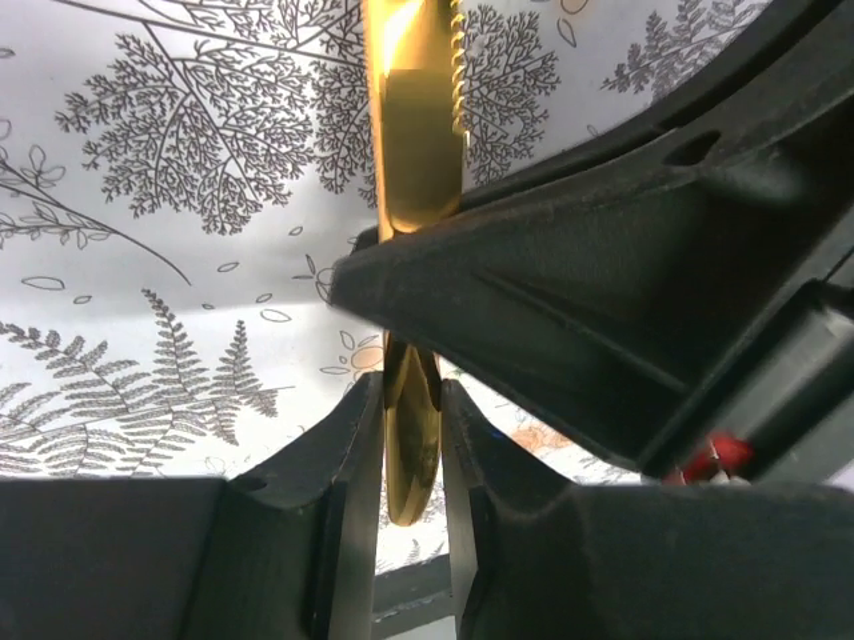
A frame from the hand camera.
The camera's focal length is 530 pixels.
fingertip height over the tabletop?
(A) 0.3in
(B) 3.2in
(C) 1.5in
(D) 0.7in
(C)
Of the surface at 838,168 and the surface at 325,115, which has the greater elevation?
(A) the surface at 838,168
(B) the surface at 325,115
(A)
